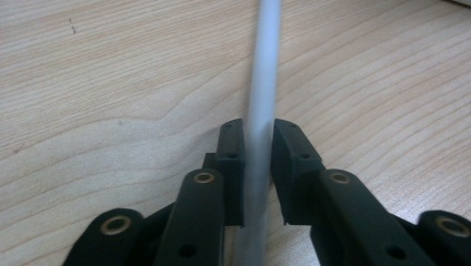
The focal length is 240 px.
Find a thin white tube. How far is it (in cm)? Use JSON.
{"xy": [250, 235], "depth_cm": 8.4}
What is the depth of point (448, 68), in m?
0.131
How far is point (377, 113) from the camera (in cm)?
12.1
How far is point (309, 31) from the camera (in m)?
0.137
